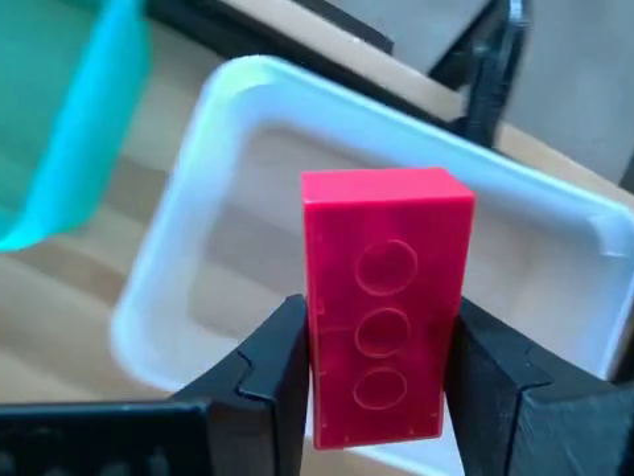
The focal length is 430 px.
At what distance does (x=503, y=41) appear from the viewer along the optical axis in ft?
0.61

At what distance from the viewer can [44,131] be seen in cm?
22.1

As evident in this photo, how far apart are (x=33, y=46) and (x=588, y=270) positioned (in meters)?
0.30

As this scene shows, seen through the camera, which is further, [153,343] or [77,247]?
[77,247]

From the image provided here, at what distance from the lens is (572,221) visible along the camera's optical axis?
7.87 inches

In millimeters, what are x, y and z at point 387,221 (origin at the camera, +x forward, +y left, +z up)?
(76, -13, 3)

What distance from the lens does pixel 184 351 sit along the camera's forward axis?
0.23m

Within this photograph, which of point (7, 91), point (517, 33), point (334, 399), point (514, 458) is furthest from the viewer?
point (7, 91)

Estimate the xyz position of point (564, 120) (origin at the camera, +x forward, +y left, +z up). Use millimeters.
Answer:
(759, -450, 212)

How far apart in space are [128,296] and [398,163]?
0.14 metres

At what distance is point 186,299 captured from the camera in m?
0.23

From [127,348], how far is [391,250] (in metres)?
0.12

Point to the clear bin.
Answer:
(560, 286)

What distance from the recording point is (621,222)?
0.17 metres

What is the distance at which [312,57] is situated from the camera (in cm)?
21.4

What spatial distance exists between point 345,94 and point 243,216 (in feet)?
0.31

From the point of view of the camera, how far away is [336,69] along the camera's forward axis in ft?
0.71

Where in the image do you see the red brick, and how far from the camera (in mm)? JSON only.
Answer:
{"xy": [387, 303], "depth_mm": 82}

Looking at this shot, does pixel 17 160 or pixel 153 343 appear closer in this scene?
pixel 153 343
